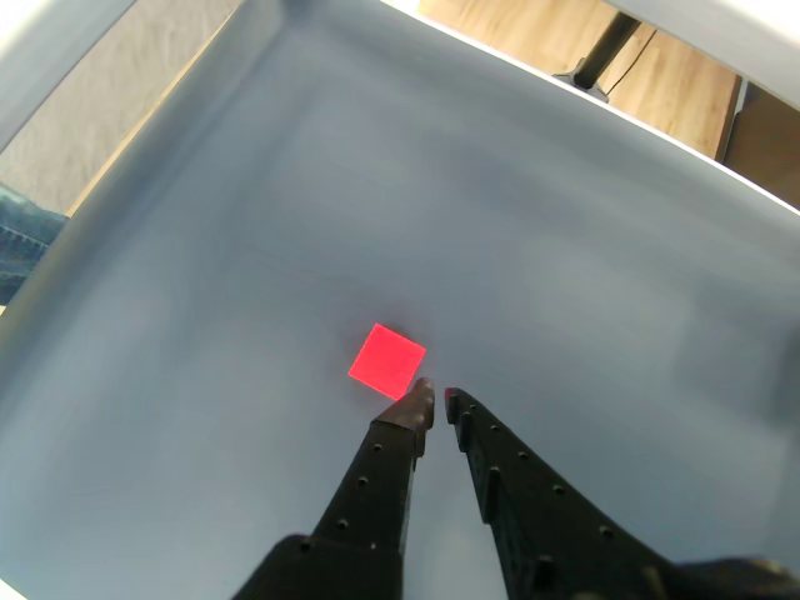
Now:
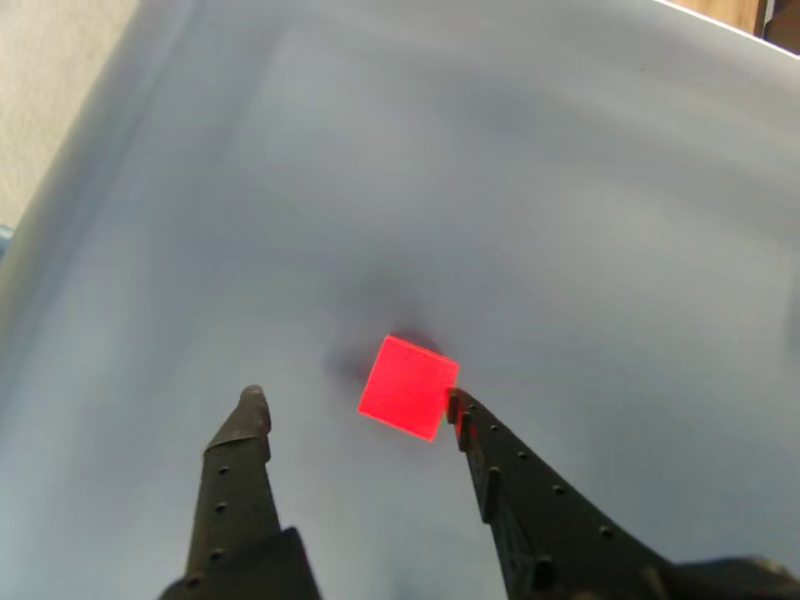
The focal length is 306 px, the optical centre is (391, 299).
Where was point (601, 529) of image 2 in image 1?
on the gripper
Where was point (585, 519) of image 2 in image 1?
on the gripper
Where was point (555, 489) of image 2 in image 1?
on the gripper
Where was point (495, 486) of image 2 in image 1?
on the gripper
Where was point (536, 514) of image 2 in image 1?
on the gripper
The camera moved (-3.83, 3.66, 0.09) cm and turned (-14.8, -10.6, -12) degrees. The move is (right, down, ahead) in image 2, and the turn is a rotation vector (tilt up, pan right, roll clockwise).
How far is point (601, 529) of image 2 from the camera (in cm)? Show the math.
Match in image 1: it moves with the camera, so can't triangulate
Depth by eye: about 6.3 cm
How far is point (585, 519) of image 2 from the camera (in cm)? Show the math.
Match in image 1: it moves with the camera, so can't triangulate
Depth by eye: about 6.5 cm
